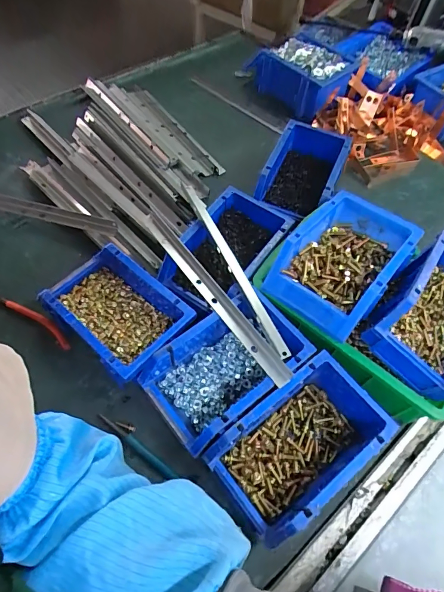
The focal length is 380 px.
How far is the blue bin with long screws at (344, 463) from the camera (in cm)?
37.0
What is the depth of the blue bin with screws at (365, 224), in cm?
41.6
